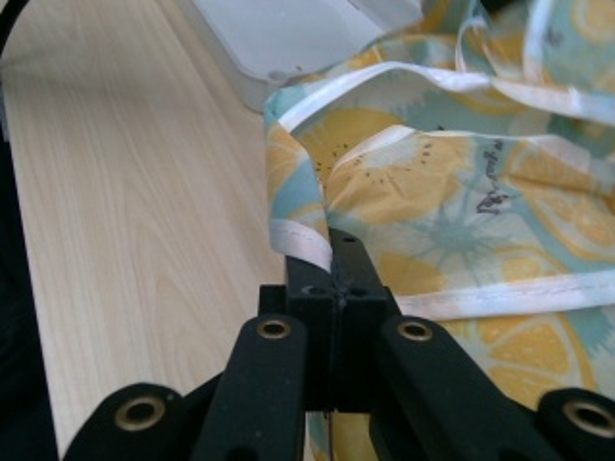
1. I'd like the distance from the camera to the point at 127,329. [mm]
222
2. Give me the direct distance from the point at 218,212 to the point at 221,358. [mm]
101
3. Which of the point at 218,212 or the point at 221,358 is the shorter distance from the camera?
point at 221,358
4. distance camera the point at 239,362
[mm]
63
5. At what distance from the camera does the point at 200,219 appear (mm)?
273
6. need distance the point at 200,219 to the point at 127,329
[mm]
84
